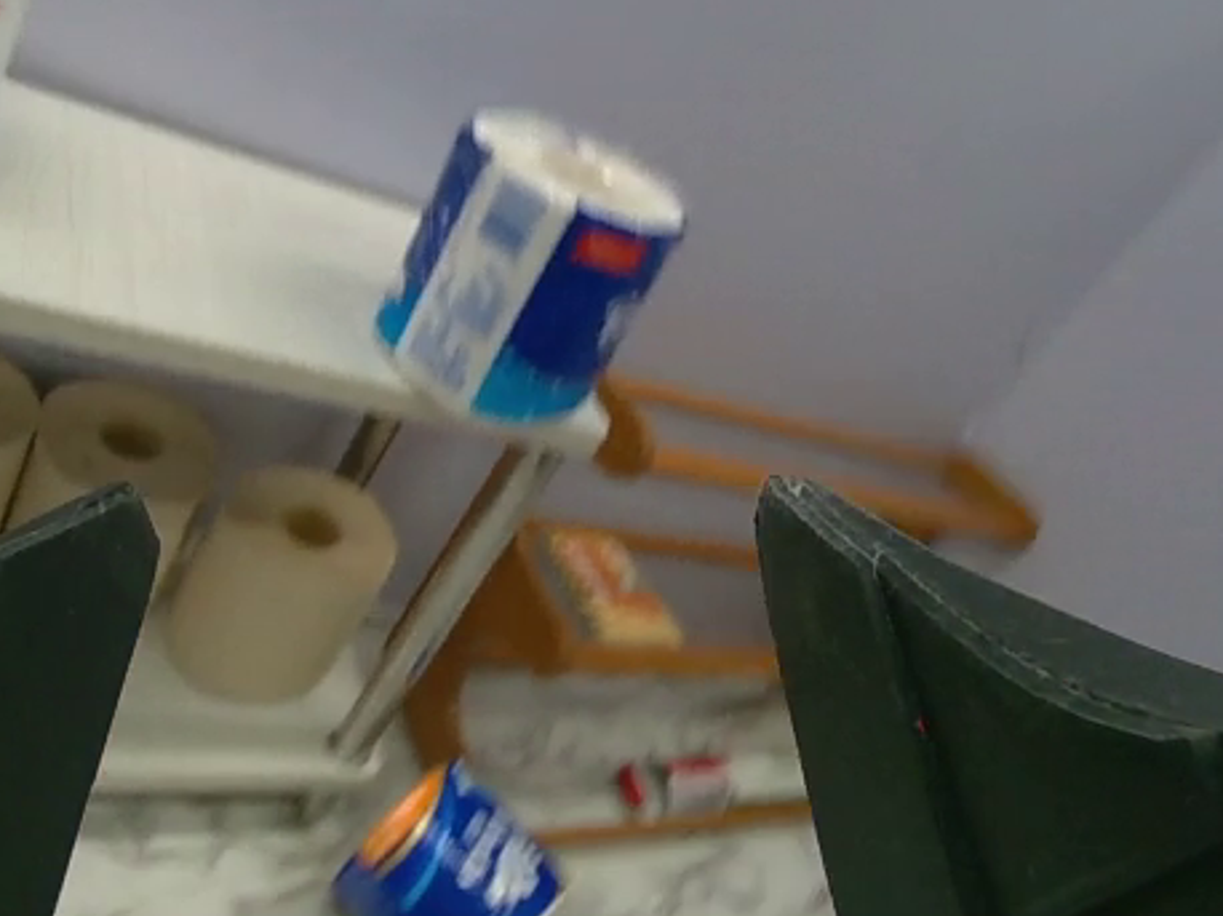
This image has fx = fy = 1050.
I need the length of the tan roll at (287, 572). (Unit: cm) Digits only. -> 14.9
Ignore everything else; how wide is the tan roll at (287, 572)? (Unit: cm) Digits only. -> 10.5
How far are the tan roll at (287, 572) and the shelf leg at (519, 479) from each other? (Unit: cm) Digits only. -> 15.3
